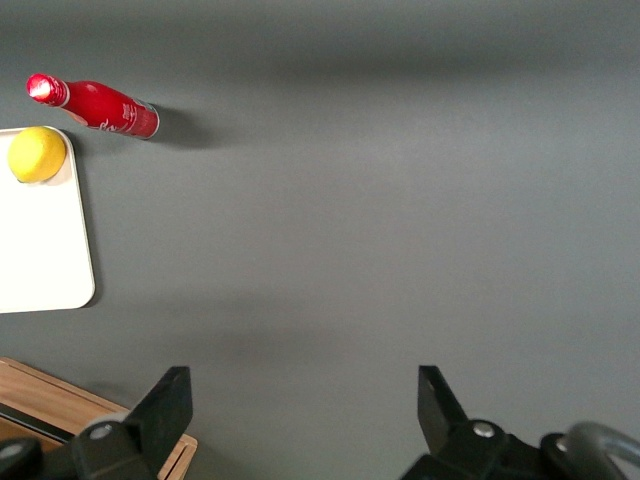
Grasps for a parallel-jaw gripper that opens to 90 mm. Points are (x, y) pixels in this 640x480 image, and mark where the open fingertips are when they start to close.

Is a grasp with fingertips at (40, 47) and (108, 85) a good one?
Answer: No

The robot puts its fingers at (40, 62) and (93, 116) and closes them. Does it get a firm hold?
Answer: Yes

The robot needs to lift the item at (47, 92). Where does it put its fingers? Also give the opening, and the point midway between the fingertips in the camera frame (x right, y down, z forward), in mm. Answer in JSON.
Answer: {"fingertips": [[60, 123], [84, 78]], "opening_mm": 53, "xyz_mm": [-262, -145, 396]}

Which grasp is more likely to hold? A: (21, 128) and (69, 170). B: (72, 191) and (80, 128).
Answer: A

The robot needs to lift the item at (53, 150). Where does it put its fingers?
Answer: [[47, 187], [51, 124]]

